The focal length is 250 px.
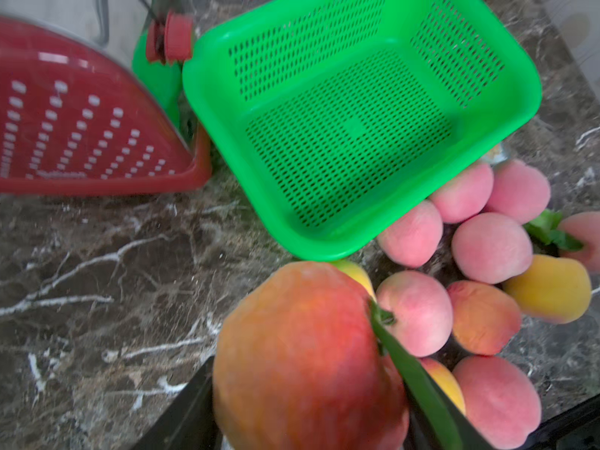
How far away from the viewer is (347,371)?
0.068 metres

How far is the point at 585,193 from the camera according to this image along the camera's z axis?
37.6cm

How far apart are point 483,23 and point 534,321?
372 mm

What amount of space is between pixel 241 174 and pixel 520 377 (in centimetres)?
34.0

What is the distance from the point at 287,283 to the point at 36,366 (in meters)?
0.361

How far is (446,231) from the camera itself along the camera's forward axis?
1.134 ft

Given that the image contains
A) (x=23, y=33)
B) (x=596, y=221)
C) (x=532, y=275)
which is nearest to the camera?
(x=23, y=33)

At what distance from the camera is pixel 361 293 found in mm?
88

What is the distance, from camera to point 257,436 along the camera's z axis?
0.066 metres

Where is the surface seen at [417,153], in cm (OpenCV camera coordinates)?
(17.3, -9.8, 36.3)

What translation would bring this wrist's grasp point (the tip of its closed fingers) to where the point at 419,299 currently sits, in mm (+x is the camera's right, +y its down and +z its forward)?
(116, 20, 154)

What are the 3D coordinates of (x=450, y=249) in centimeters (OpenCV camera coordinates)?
(20.9, 3.2, 34.0)

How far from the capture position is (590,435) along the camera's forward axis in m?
0.293

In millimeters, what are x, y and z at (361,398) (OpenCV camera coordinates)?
(17, 44, 68)

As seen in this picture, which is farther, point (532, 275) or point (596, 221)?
point (596, 221)

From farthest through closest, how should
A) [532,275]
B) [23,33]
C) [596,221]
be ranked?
1. [596,221]
2. [532,275]
3. [23,33]

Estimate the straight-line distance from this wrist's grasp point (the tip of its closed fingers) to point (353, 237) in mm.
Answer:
152

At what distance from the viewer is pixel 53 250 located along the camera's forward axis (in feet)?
1.008

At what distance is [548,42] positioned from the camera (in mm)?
438

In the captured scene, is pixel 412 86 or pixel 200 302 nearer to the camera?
pixel 200 302

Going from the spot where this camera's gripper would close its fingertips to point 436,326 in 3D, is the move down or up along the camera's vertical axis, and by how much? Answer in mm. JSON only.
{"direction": "down", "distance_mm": 45}

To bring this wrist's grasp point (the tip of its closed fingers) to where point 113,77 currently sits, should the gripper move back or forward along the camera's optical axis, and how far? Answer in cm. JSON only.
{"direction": "forward", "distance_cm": 8.2}

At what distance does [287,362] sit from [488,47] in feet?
1.413

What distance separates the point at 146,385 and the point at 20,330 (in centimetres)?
14.6

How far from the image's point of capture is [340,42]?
14.43 inches

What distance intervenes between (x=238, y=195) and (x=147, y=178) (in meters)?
0.102

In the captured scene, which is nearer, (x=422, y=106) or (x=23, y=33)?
(x=23, y=33)
